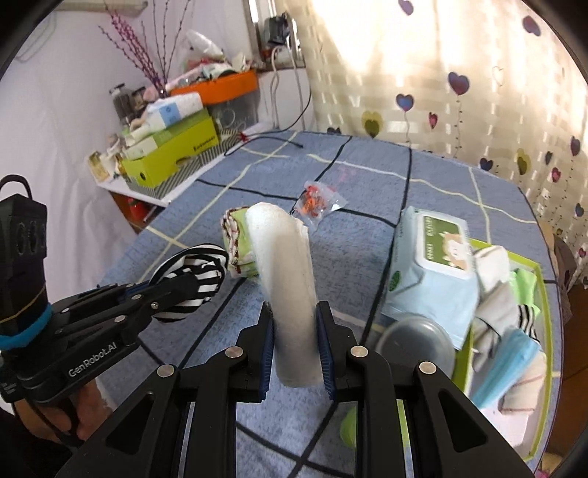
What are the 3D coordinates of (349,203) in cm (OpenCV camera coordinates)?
(9.0, -7.4, 34.9)

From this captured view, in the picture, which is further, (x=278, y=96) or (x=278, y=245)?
(x=278, y=96)

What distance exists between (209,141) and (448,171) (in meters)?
0.659

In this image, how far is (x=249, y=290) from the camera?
27.0 centimetres

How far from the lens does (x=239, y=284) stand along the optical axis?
278mm

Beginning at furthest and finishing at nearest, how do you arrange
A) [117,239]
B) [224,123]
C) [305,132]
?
[117,239] > [224,123] > [305,132]

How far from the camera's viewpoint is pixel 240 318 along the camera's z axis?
247 millimetres

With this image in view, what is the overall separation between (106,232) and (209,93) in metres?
0.857

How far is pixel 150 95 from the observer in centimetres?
63.7

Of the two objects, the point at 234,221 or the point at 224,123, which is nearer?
the point at 234,221

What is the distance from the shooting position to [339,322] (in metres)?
0.231

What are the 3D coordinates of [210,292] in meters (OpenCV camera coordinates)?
(-0.060, 0.031, 0.156)

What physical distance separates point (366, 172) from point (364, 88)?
26.3 cm

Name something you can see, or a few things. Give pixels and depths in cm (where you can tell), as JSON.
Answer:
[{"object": "white rolled towel", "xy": [285, 265], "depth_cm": 11.2}, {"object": "green tray", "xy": [547, 342]}]

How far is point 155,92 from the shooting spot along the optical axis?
61.7cm

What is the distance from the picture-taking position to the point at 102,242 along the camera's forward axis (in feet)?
2.766

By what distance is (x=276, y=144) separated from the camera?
0.549 m

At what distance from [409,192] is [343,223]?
155mm
